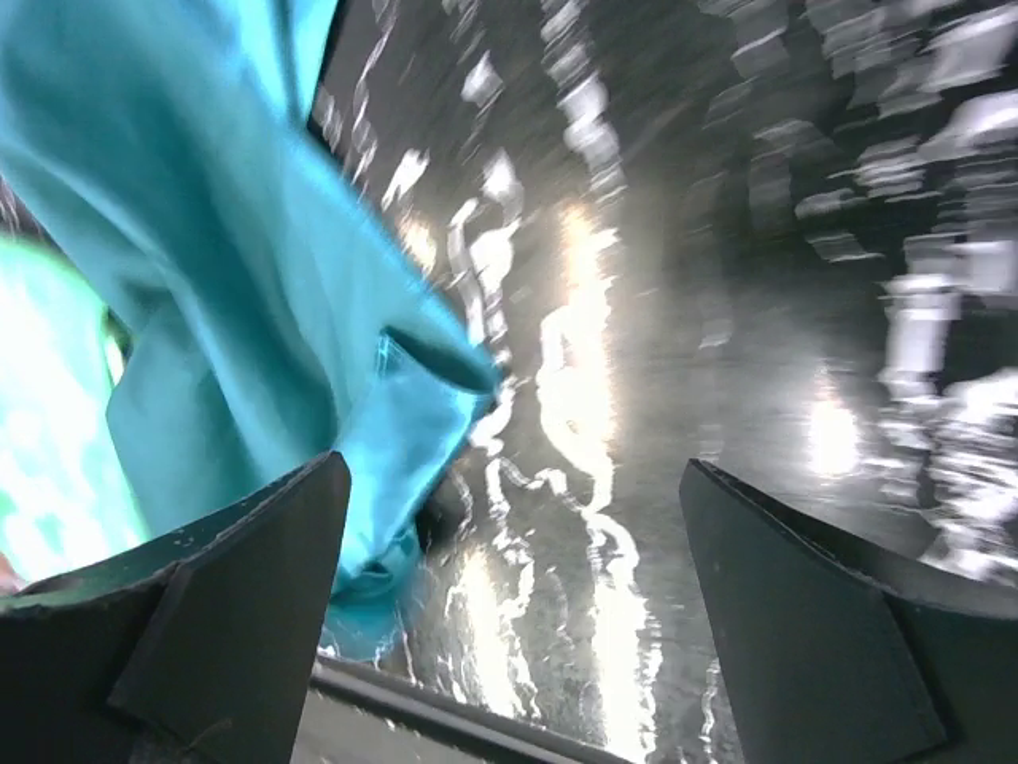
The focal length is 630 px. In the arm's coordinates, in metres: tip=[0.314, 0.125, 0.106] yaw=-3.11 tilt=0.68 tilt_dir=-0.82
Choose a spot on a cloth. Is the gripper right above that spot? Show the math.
Cloth: pixel (291, 335)
Where the gripper would land: (635, 355)
Gap right in the image: about -0.163 m
Gap up in the image: about -0.012 m, after correcting for the viewing angle (in raw pixels, the point is above the landing spot)
Image right, in the arm's axes = (cos(yaw), sin(yaw)) = (cos(-3.11), sin(-3.11)) = (-1.000, -0.032)
Image up, in the arm's axes = (-sin(yaw), cos(yaw)) = (0.032, -1.000)
Move = gap right * image right + gap up * image up = -0.163 * (-1.000, -0.032) + (-0.012) * (0.032, -1.000) = (0.163, 0.017) m
Target = tip + move = (0.314, 0.125) + (0.163, 0.017) = (0.477, 0.142) m
Distance to move = sqrt(0.163^2 + 0.017^2) = 0.164 m
Lined up (within 0.02 m)? 0.164 >= 0.02, so no
